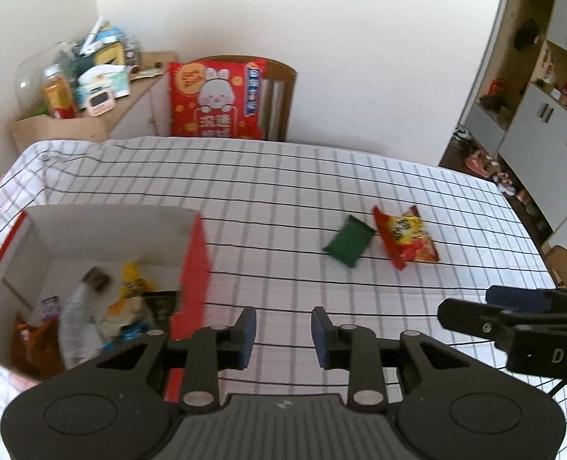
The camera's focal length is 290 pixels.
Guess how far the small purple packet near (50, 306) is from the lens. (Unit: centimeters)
27.3 centimeters
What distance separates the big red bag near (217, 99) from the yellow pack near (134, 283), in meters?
0.814 meters
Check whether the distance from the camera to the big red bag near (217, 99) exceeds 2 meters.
Nope
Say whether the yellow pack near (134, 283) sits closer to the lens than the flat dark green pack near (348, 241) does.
Yep
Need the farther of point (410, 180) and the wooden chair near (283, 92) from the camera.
The wooden chair near (283, 92)
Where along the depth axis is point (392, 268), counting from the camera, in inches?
15.9 inches
